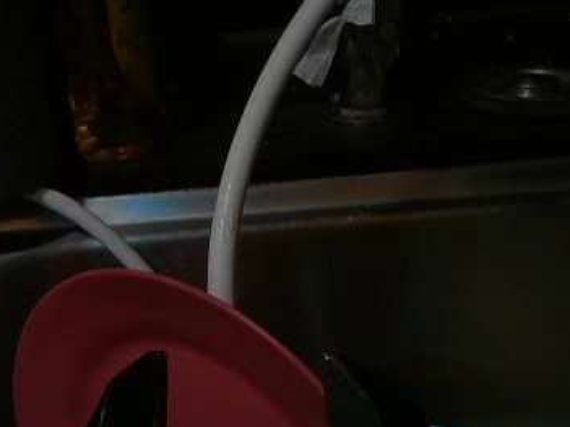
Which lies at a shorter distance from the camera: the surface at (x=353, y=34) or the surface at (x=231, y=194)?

The surface at (x=231, y=194).

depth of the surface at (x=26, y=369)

10.9 inches.

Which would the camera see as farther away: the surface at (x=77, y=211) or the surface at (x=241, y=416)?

The surface at (x=77, y=211).

